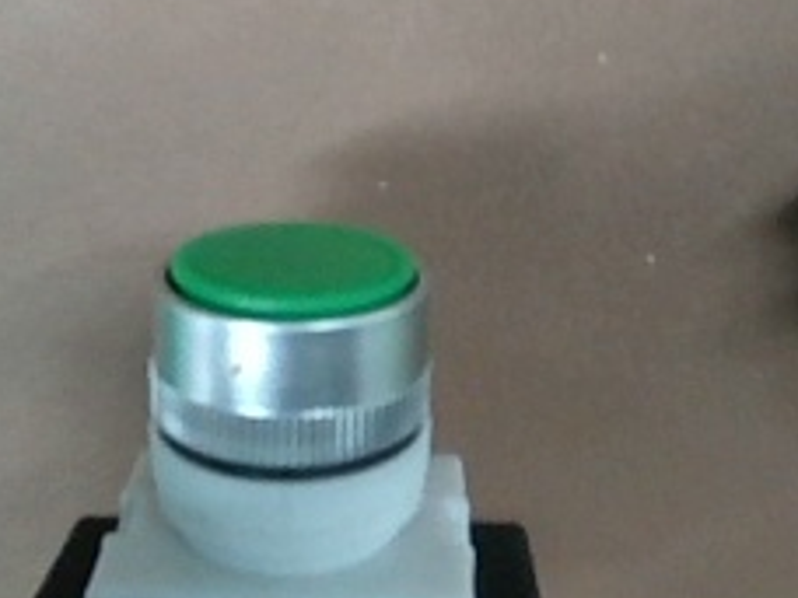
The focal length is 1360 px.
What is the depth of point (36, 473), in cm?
17.7
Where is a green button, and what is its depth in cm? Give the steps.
Position in the image: (288, 274)
Edges: (169, 272), (418, 272)
Size in pixels = 418 − 169 = 249 px
Real size ≈ 2.4 cm
Distance from the camera = focal length × real size ÷ size in pixels = 1360 × 2.4 ÷ 249 = 13.1 cm
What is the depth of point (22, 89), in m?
0.163
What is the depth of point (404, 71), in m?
0.163
